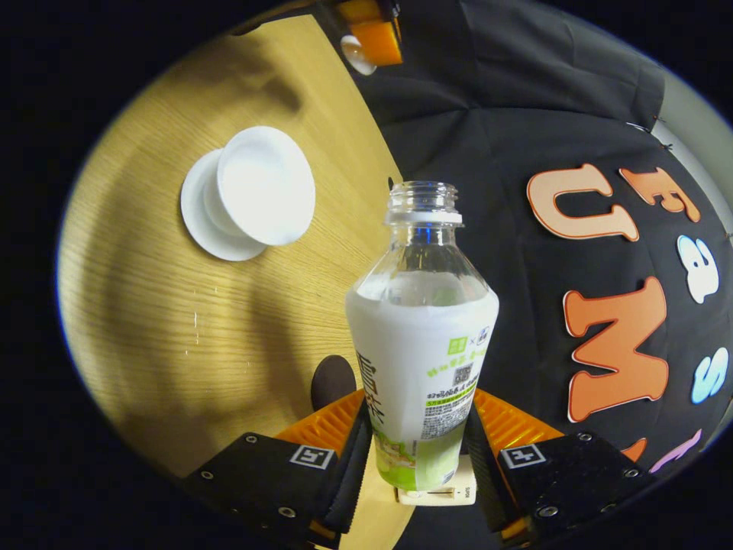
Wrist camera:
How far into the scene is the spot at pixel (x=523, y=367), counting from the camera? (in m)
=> 0.417 m
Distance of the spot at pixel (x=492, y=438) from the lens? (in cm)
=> 7.1 cm
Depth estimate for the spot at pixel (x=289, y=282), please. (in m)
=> 0.221 m
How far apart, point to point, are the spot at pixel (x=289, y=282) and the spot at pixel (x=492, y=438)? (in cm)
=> 20.5 cm
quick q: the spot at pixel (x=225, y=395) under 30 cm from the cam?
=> yes
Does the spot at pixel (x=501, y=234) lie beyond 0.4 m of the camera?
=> yes
